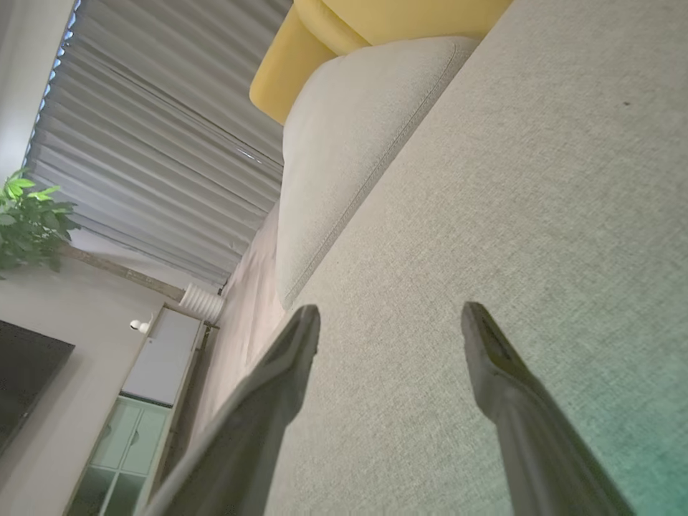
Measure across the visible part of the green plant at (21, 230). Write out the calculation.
Physical size ≈ 64.8 cm
Edge pixels: (4, 183), (34, 266)
Size in the image = √((34 − 4)² + (266 − 183)²) = 88 px
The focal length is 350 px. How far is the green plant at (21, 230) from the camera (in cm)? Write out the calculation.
Depth = focal length × physical size / size in the image = 350 × 64.8 / 88 = 257.7 cm
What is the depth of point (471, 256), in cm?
18.8
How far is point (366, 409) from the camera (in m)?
0.201
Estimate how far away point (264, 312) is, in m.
2.051
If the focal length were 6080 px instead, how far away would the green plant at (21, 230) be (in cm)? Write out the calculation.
Depth = focal length × physical size / size in the image = 6080 × 64.8 / 88 = 4477.1 cm
